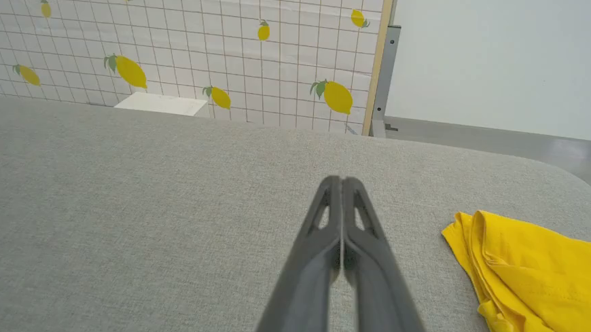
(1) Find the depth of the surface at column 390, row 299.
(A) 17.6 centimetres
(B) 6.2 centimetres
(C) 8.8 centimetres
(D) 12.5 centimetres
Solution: B
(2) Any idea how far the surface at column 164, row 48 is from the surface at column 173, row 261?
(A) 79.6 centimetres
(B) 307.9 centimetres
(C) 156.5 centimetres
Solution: A
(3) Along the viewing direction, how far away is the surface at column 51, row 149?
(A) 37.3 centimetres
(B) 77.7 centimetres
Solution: A
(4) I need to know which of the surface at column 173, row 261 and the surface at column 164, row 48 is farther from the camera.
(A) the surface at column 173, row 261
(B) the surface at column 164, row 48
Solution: B
